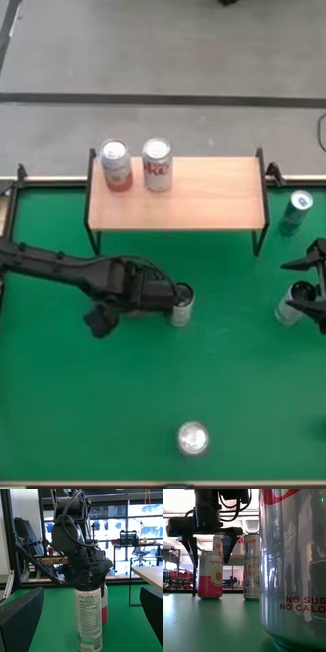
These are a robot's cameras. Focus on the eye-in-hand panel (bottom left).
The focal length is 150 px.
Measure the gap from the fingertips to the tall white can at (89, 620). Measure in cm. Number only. 18.7
